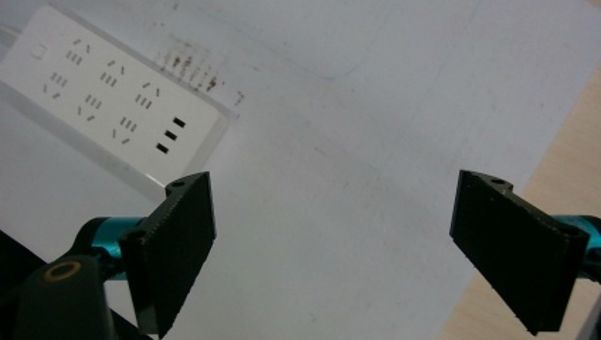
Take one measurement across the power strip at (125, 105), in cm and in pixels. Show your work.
Real span ~ 21.5 cm
Opposite edges: (20, 36), (204, 158)
Span in pixels = sqrt((204 - 20)**2 + (158 - 36)**2) = 221 px
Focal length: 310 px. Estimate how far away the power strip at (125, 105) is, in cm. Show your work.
Depth = focal length * real span / span in pixels = 310 * 21.5 / 221 = 30.2 cm
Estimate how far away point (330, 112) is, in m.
0.300
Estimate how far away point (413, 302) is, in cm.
28.0
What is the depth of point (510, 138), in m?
0.288
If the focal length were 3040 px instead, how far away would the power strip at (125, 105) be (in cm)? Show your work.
Depth = focal length * real span / span in pixels = 3040 * 21.5 / 221 = 295.7 cm
